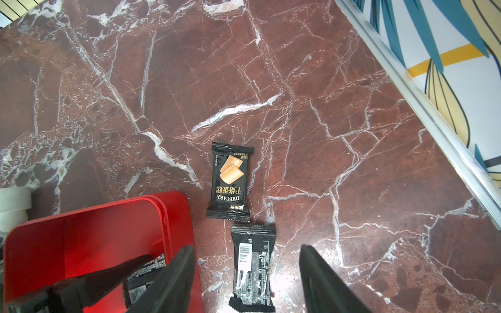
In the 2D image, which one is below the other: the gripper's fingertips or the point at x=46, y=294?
The point at x=46, y=294
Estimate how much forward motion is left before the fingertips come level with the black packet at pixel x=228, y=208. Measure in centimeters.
Approximately 10.1 cm
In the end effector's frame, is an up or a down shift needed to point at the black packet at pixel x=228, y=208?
Down
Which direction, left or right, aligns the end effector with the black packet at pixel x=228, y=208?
Left
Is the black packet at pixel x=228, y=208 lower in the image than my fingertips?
No
